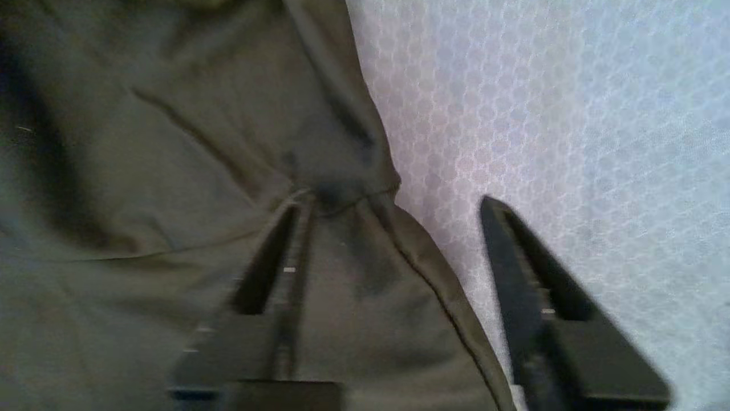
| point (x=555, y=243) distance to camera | 16.8 centimetres. |
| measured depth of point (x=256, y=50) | 14.1 centimetres. |
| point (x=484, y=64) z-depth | 15.8 centimetres. |
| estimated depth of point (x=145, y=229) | 14.6 centimetres. |
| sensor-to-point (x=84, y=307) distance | 14.8 centimetres. |
